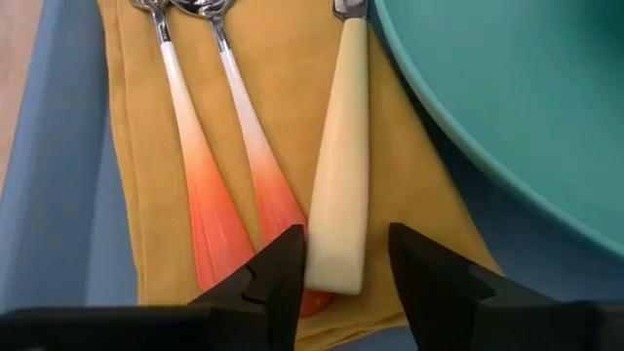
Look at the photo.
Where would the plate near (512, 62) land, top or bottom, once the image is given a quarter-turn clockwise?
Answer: Bottom
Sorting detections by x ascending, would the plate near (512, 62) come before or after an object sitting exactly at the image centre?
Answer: After
